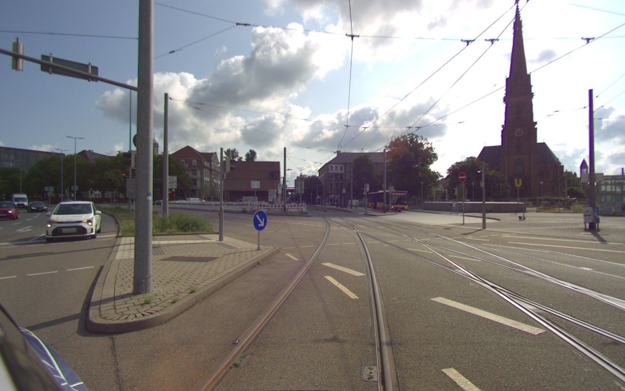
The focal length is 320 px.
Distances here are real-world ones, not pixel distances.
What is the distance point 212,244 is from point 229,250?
170 centimetres

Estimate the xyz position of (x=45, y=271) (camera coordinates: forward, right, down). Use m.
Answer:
(6.72, -5.44, 1.54)

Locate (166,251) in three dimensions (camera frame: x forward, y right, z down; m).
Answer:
(9.20, -4.01, 1.56)

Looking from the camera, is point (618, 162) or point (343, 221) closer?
point (618, 162)

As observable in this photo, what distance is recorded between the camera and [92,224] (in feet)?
39.8

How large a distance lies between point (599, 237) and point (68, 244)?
73.2 feet

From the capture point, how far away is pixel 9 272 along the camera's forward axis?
21.8 ft

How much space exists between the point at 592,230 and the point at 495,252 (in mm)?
13612

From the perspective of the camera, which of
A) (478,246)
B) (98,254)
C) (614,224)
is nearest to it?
(98,254)

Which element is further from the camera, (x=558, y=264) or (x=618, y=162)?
(x=618, y=162)

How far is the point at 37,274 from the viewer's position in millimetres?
6517

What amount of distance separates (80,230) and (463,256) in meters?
13.0

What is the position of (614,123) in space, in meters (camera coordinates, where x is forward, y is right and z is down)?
(17.73, 16.74, -3.78)

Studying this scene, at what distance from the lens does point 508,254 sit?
931 centimetres

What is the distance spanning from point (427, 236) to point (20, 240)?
16261 millimetres

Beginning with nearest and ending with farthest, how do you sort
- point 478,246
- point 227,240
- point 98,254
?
point 98,254 → point 478,246 → point 227,240

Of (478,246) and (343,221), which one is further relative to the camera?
(343,221)

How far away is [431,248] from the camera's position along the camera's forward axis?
1032cm

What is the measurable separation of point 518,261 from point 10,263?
40.7 ft

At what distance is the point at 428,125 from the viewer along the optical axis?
58.0ft

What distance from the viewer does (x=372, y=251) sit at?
9731mm

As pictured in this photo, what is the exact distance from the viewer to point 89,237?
12.8m

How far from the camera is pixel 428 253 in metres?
9.49
